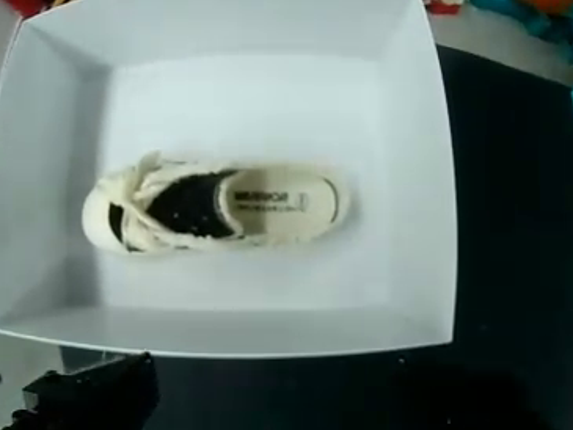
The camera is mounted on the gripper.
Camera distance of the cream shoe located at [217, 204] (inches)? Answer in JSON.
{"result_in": 10.1}

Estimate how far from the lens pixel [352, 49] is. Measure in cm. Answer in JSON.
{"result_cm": 34.7}

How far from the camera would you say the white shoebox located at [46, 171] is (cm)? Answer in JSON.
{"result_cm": 29.1}

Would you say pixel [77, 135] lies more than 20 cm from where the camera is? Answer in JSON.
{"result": true}

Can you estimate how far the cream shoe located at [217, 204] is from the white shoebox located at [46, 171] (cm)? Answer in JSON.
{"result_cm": 21.3}

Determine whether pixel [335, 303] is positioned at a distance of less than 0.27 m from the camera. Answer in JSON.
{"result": false}

